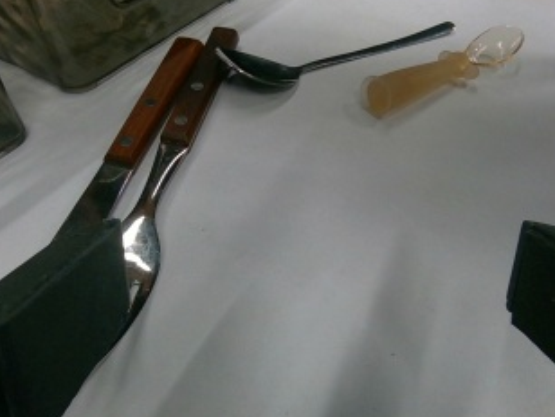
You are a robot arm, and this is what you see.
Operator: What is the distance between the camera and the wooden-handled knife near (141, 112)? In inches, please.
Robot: Estimated at 7.0 inches.
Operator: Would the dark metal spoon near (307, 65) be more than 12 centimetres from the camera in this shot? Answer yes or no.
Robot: yes
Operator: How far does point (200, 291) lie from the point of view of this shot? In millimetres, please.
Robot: Estimated at 138 millimetres.
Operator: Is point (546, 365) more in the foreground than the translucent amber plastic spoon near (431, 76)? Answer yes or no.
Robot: yes
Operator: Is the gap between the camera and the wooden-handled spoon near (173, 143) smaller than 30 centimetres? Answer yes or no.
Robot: yes
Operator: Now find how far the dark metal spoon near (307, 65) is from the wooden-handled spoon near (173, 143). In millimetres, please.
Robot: 101 millimetres or so.
